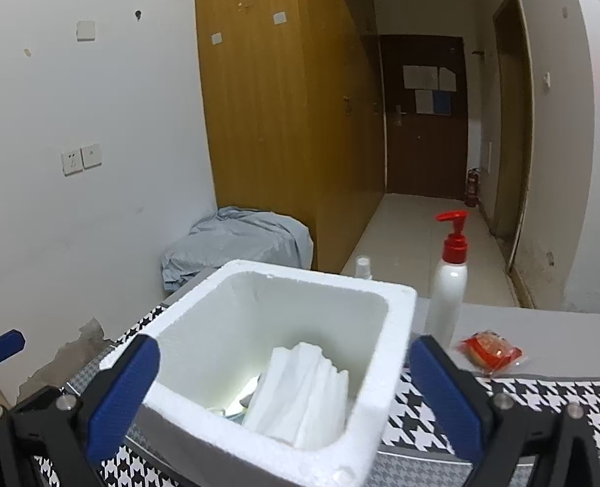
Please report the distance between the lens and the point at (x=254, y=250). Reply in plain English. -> Depth: 124 cm.
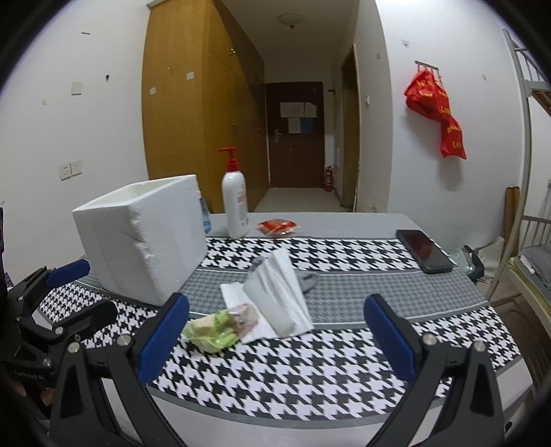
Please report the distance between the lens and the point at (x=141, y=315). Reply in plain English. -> Depth: 25 cm.
